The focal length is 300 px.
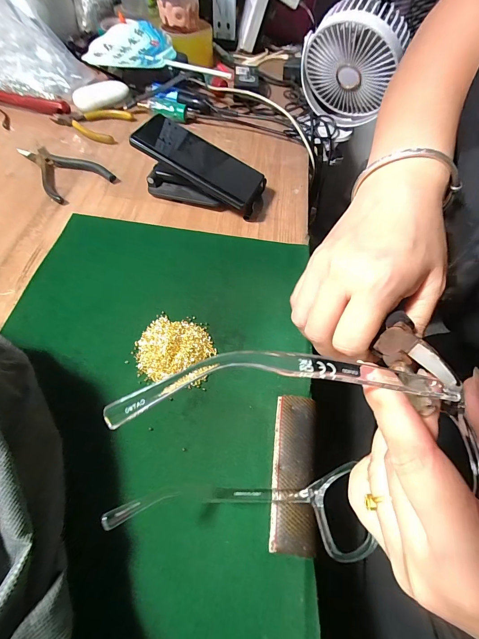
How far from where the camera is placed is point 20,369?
0.244 m

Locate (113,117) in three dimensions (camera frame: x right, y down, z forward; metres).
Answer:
(-0.215, -0.345, 0.508)

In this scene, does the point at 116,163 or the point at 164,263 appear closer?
the point at 164,263

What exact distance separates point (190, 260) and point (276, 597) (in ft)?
1.052

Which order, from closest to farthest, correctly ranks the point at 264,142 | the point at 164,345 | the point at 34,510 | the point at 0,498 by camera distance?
the point at 0,498 < the point at 34,510 < the point at 164,345 < the point at 264,142

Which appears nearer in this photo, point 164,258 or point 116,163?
point 164,258

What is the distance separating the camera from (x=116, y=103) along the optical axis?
0.505 meters

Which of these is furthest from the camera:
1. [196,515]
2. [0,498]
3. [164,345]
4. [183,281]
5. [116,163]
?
[116,163]

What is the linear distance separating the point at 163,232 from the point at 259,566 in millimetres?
352

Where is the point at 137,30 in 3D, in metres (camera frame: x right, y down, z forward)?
(-0.187, -0.531, 0.547)

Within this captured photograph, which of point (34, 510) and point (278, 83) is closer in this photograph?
point (34, 510)

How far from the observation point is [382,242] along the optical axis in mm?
157

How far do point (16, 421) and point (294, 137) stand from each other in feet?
1.743

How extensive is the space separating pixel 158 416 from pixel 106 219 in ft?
0.882

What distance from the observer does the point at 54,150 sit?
1.527 ft

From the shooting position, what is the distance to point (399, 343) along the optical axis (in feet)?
0.482

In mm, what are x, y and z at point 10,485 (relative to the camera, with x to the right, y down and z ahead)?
(-133, 97, 174)

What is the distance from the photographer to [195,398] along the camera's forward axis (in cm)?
27.8

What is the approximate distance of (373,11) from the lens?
0.375 metres

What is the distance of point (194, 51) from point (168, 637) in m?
0.847

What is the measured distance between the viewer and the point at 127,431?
26.3 centimetres

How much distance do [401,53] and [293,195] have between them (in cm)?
21.9

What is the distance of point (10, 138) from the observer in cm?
47.1
